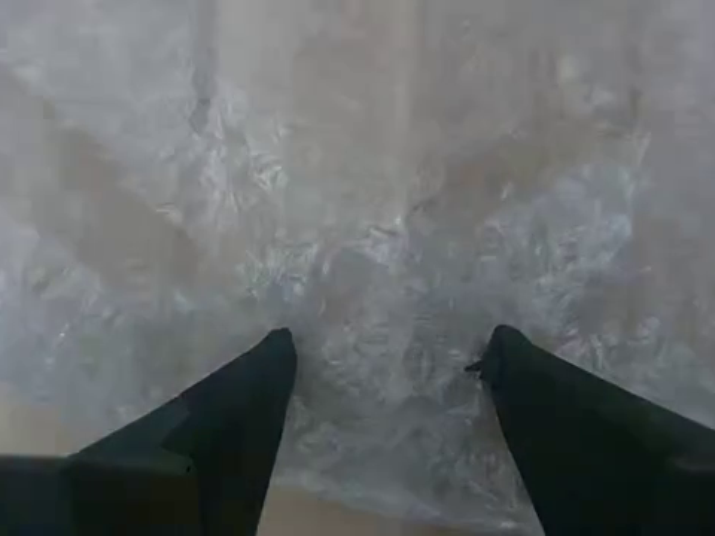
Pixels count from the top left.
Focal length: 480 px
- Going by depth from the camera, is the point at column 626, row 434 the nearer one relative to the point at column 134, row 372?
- yes
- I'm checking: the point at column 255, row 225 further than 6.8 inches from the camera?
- no
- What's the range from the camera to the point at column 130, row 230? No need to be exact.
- That's 4 inches.
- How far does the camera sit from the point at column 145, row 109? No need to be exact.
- It's roughly 4 inches from the lens.
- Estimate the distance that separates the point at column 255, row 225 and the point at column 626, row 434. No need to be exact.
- ~3 inches
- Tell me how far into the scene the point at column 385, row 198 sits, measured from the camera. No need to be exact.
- Maybe 4 inches.
